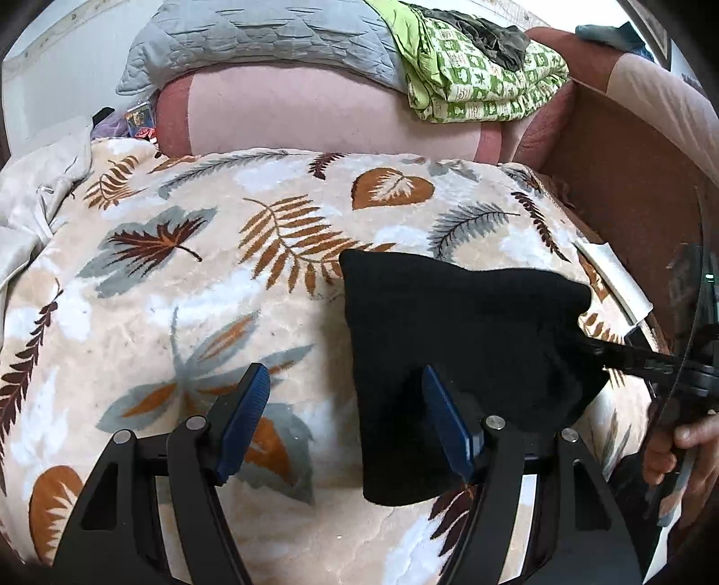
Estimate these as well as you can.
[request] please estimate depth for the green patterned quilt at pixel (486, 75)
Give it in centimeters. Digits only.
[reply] 35.3
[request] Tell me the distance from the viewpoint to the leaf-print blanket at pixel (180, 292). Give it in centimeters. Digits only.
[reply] 21.1
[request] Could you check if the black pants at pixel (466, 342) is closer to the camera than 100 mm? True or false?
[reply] false
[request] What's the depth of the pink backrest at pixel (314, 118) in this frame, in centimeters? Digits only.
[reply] 44.9
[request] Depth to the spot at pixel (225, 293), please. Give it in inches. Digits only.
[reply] 8.6
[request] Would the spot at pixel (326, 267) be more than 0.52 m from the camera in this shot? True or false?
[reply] false
